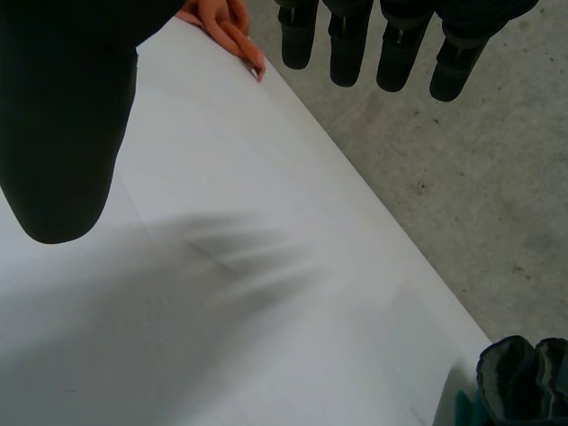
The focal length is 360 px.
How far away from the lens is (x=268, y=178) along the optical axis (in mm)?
382

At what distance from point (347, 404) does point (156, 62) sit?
363mm

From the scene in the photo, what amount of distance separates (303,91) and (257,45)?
0.176m

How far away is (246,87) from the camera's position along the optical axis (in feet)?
1.746

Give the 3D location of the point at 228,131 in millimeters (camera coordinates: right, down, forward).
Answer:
(-61, -88, 384)

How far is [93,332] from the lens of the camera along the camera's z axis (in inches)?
6.04

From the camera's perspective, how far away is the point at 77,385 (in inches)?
5.40

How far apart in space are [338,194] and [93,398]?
41.5cm

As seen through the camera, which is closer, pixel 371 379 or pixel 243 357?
pixel 243 357

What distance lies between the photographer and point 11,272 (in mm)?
146

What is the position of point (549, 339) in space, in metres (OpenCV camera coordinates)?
(0.257, 0.123, 0.343)

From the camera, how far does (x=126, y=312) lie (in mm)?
170

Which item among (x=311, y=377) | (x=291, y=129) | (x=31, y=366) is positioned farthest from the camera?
(x=291, y=129)

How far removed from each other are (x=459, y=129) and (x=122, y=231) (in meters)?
0.593

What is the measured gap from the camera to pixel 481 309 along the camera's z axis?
0.606m

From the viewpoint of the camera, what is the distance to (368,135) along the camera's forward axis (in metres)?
0.697

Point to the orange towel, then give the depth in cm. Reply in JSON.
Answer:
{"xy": [222, 19], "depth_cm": 57.1}

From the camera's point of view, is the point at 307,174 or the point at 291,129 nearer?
the point at 307,174
